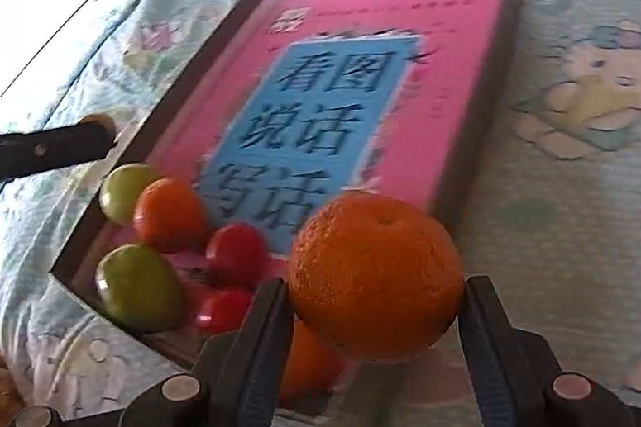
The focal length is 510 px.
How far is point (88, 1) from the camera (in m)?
1.16
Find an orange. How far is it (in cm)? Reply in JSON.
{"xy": [376, 285], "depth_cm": 10.4}
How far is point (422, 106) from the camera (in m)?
0.28
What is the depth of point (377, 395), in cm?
18.1
